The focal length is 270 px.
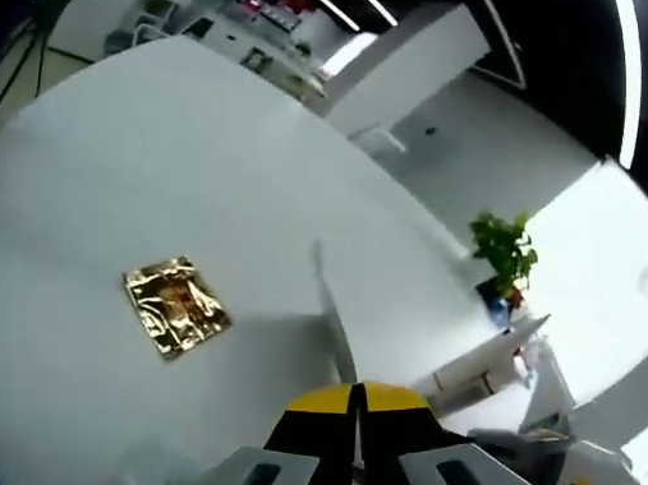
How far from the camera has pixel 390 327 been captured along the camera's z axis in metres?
0.34

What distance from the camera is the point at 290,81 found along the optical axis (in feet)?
12.82

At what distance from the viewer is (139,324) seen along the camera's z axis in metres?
0.13

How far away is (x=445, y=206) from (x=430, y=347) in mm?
2672

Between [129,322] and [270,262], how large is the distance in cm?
15.0

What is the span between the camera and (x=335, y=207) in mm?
475

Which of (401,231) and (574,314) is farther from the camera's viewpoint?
(574,314)

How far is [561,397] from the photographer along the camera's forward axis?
1285 millimetres

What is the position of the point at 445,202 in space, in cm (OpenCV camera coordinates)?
(130.9, -46.1, 272.5)

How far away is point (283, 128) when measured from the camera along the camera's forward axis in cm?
57.5

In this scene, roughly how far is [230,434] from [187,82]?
53.8 cm

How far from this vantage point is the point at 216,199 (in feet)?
0.87

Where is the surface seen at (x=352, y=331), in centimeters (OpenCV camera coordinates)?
(2.9, 9.4, 27.5)

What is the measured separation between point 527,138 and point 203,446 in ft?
11.00

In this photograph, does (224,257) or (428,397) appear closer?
(224,257)

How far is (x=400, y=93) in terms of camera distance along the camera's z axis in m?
2.45

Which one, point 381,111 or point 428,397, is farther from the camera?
point 381,111
